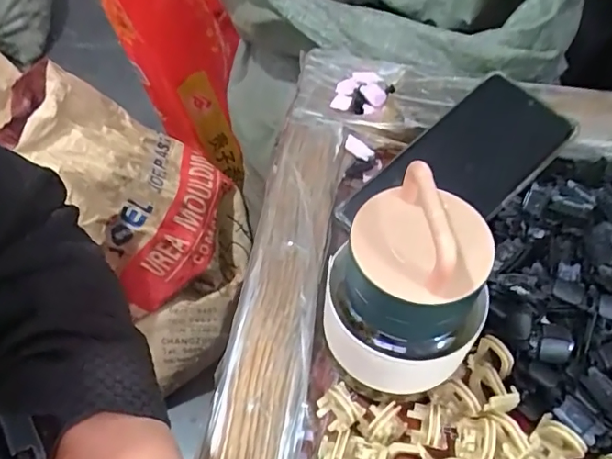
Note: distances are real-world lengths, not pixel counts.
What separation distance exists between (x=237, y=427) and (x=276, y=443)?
0.071 ft

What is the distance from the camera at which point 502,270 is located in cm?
30.7

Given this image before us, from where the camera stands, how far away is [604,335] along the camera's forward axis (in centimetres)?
27.5

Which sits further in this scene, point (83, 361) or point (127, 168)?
point (127, 168)

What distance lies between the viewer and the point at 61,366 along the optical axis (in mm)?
207

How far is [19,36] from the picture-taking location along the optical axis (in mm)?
1650

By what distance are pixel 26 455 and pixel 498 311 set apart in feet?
0.81

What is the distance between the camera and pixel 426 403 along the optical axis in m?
0.28

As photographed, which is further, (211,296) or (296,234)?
(211,296)

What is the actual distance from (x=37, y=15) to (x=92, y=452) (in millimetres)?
1839

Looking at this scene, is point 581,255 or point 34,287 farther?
point 581,255

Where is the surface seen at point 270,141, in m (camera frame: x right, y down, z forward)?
(-0.044, -0.109, 0.636)

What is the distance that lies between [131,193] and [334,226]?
1.608 ft

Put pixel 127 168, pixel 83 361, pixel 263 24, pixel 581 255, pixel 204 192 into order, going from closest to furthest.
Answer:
pixel 83 361
pixel 581 255
pixel 263 24
pixel 127 168
pixel 204 192

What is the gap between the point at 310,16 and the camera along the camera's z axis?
19.54 inches

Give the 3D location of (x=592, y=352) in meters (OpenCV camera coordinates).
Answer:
(0.154, 0.066, 0.270)

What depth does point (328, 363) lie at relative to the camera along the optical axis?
0.960 feet

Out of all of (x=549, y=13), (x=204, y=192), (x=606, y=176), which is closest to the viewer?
(x=606, y=176)

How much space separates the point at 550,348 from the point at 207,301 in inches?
25.58

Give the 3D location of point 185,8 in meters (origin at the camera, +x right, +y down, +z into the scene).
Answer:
(-0.171, -0.315, 0.734)

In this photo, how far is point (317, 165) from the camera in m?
0.37

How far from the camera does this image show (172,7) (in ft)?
2.31

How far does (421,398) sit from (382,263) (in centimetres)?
10.8
